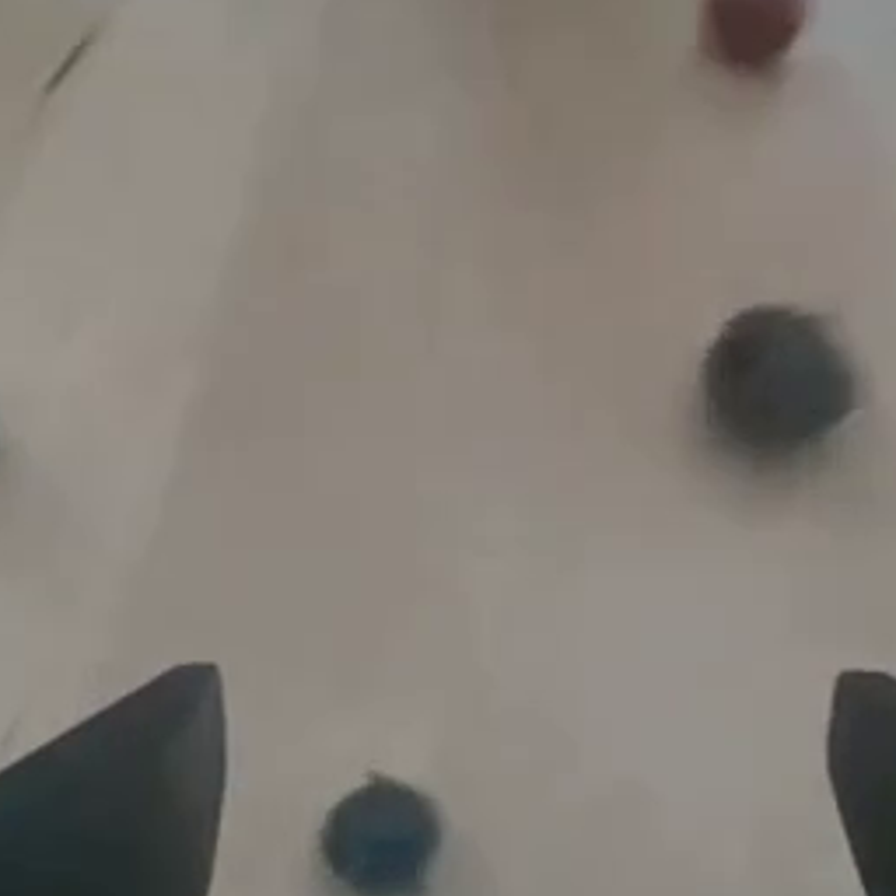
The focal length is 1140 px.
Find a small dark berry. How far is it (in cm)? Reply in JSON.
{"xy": [379, 834], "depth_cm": 14.5}
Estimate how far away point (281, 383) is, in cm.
19.7
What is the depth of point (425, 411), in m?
0.195
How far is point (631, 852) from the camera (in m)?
0.151
